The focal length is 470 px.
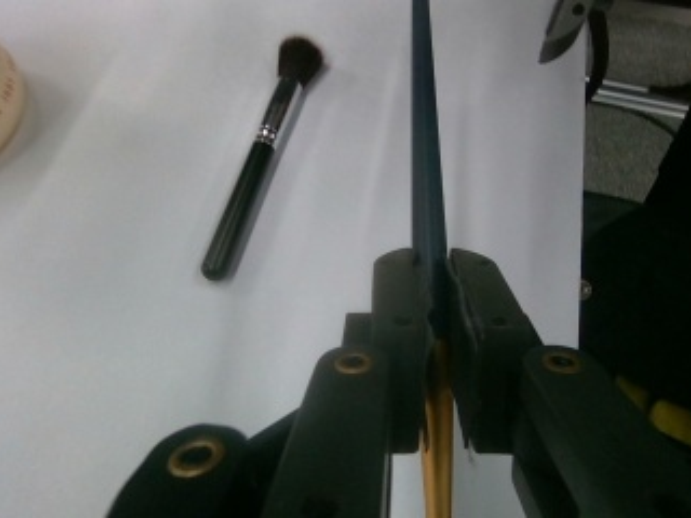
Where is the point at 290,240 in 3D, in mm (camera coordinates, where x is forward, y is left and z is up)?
(226, 26, 9)

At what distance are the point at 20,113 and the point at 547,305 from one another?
27.8 cm

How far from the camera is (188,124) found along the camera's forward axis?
0.257 m

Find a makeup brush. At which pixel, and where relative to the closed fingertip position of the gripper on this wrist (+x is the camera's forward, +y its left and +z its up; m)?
[255,162], offset (0.121, 0.063, 0.054)

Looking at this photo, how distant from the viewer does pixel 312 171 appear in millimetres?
244

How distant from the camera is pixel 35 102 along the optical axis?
26.4 cm

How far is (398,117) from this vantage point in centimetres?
26.0

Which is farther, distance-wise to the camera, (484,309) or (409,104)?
(409,104)

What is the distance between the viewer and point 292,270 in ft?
0.718

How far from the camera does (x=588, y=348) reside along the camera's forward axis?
0.928 feet

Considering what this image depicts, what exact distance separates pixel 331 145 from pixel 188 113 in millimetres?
80

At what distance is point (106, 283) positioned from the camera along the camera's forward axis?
21.6 cm

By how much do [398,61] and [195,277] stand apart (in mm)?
173

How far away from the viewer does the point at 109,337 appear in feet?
0.674

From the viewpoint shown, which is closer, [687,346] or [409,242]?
[409,242]

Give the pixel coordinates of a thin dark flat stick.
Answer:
[422,141]

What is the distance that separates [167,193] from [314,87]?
0.101 m

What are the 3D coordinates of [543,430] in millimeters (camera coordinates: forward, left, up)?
(60, -26, -23)

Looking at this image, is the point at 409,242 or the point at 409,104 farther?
the point at 409,104
